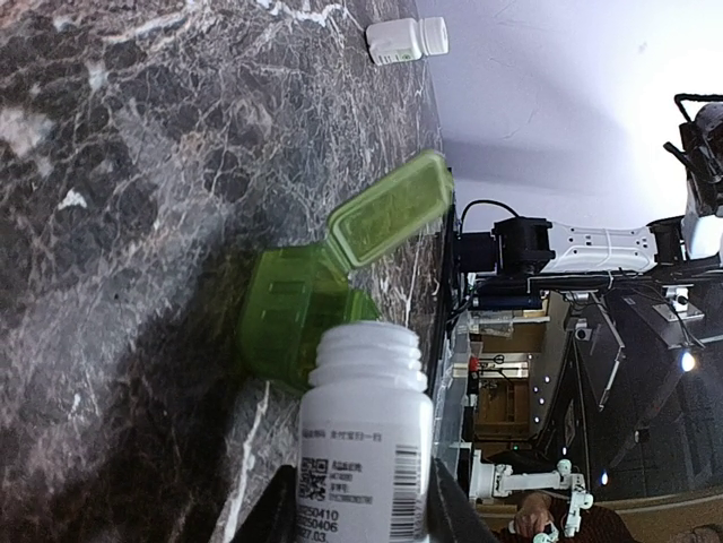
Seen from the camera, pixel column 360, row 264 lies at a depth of 0.126 m.
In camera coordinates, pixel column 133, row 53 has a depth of 0.065 m.
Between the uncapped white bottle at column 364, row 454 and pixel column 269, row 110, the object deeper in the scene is pixel column 269, row 110.
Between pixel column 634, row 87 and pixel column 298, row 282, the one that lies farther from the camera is pixel column 634, row 87.
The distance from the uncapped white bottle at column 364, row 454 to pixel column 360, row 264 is 0.067 m.
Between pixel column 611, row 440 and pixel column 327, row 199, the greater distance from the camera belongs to pixel column 611, row 440.
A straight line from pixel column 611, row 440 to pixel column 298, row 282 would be 5.621 m long.
